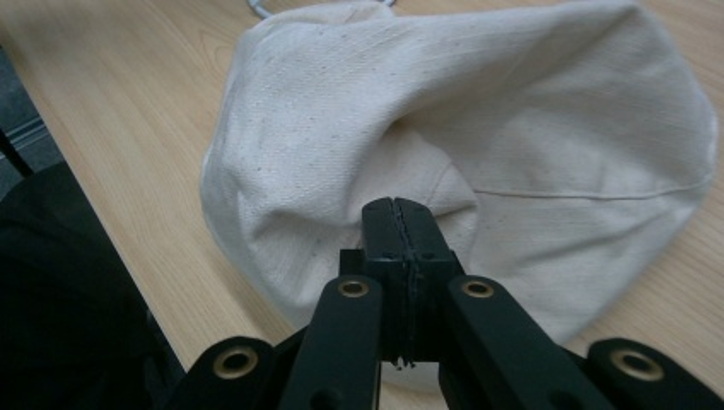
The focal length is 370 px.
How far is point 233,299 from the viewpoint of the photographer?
17.9cm

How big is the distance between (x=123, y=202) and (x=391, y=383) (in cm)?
17.7

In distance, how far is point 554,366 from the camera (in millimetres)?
51

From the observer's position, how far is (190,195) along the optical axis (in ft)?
0.697

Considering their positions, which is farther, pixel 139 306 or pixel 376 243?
pixel 139 306

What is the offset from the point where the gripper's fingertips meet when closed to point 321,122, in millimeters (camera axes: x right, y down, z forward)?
(-22, -35, 15)

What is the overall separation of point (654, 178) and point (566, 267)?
6.4 centimetres

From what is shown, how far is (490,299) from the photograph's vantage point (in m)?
0.068

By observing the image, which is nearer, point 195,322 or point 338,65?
point 338,65

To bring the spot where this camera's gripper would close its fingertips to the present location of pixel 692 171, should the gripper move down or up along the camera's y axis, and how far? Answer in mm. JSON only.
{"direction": "up", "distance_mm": 22}

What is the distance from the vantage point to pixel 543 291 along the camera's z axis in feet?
0.551

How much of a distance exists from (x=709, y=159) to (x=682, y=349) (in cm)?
8.8

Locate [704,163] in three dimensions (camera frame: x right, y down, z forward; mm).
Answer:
(161, -19, 173)

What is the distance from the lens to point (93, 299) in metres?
0.259

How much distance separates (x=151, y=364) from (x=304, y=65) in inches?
8.93

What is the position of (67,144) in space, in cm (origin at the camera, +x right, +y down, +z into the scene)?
(-19.0, -3.9, 23.9)

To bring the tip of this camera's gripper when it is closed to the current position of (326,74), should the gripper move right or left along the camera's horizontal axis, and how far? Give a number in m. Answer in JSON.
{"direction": "left", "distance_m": 0.019}

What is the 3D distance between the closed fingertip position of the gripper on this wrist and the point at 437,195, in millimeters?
29

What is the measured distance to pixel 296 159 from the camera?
120 millimetres

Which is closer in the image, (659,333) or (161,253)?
(659,333)

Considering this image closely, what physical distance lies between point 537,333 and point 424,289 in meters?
0.026

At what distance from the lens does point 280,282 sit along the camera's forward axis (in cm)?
11.7

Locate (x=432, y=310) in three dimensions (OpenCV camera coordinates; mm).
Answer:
(15, 23, 80)

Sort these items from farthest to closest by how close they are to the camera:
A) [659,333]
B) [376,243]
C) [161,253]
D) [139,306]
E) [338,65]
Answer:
[139,306]
[161,253]
[659,333]
[338,65]
[376,243]

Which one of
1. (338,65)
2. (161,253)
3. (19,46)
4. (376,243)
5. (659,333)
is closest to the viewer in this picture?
(376,243)

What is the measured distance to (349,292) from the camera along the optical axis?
74 millimetres

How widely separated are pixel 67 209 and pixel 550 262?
359 millimetres
